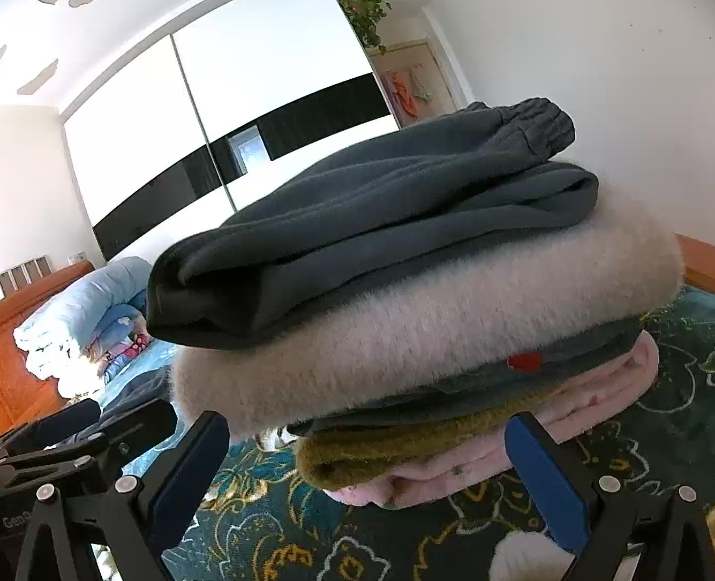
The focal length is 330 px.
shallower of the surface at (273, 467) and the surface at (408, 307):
The surface at (408, 307).
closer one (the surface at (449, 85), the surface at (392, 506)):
The surface at (392, 506).
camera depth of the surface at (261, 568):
176 millimeters.
